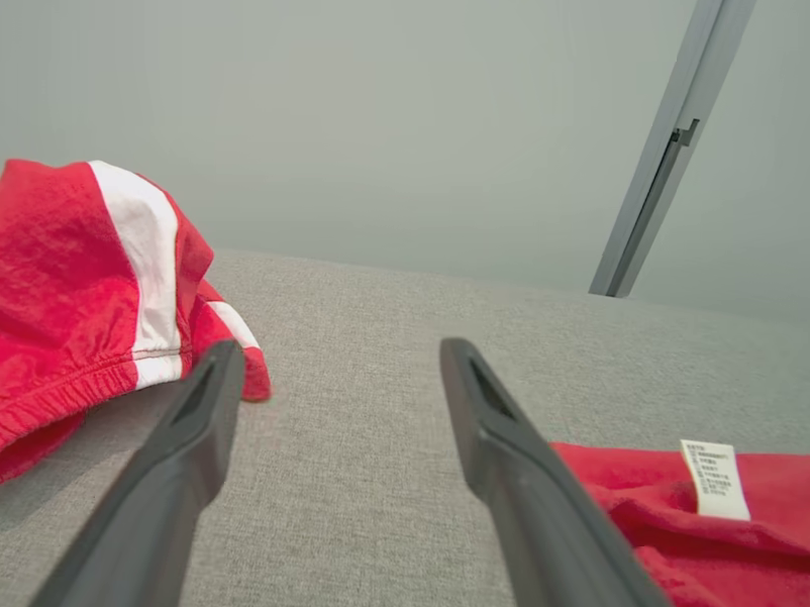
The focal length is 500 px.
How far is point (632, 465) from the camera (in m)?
0.24
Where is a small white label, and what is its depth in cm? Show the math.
Location: (710, 459)
Endpoints: (706, 442), (724, 517)
Apparent span = √((724 − 706)² + (517 − 442)²) = 77 px
Actual span ≈ 2.9 cm
Depth = focal length × actual span ÷ apparent span = 500 × 2.9 ÷ 77 = 18.8 cm
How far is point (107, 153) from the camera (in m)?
0.67
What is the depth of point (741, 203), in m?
0.68
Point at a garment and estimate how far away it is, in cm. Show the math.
Location: (73, 312)
Endpoints: (19, 161), (96, 404)
Apparent span = √((96 − 19)² + (404 − 161)²) = 255 px
Actual span ≈ 11.8 cm
Depth = focal length × actual span ÷ apparent span = 500 × 11.8 ÷ 255 = 23.1 cm
